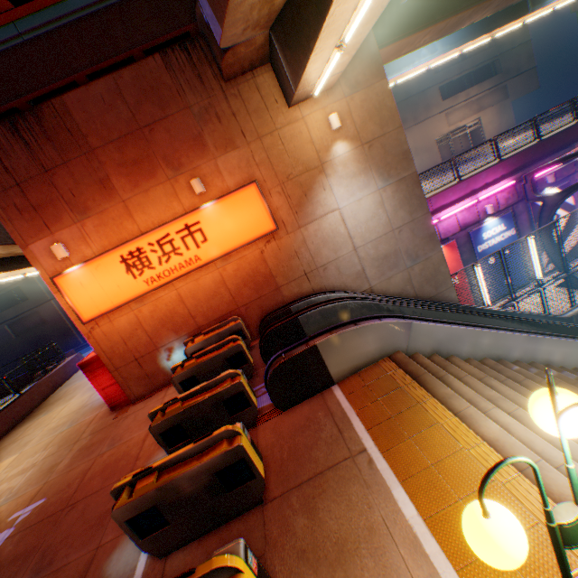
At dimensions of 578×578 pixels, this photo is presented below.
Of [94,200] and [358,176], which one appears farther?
[358,176]

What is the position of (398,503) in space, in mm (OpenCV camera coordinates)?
(1304, 2550, 3436)

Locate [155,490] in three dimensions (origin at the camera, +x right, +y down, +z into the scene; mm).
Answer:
(-1811, 2745, 3930)

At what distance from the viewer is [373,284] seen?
10469mm

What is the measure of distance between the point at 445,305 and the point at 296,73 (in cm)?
881

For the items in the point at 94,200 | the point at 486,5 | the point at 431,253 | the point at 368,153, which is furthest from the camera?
the point at 486,5

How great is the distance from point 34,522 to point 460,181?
20.0 metres

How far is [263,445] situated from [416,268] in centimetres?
827

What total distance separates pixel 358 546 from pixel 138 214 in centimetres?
924

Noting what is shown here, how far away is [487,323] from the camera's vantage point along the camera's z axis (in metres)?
8.68

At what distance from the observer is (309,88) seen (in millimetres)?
7992

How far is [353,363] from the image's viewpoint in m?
5.98

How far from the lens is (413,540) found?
305 cm

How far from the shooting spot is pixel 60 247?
8227 millimetres

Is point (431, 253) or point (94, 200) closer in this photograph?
point (94, 200)

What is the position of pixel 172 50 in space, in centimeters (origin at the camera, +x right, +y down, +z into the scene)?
(-323, -666, 805)

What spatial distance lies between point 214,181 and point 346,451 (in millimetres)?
7994

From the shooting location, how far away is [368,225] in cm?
1000

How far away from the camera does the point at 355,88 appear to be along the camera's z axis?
9.04 metres

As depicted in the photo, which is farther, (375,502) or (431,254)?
(431,254)

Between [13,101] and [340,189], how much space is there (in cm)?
944

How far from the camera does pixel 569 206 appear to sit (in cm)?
1592

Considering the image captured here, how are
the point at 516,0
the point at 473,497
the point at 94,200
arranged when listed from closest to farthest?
the point at 473,497 → the point at 94,200 → the point at 516,0
